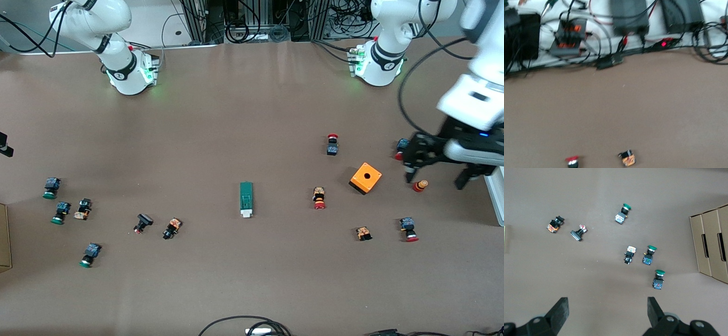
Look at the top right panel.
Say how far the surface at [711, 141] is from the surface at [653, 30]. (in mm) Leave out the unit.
417
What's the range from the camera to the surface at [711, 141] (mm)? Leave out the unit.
615
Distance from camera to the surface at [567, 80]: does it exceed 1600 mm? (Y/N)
N
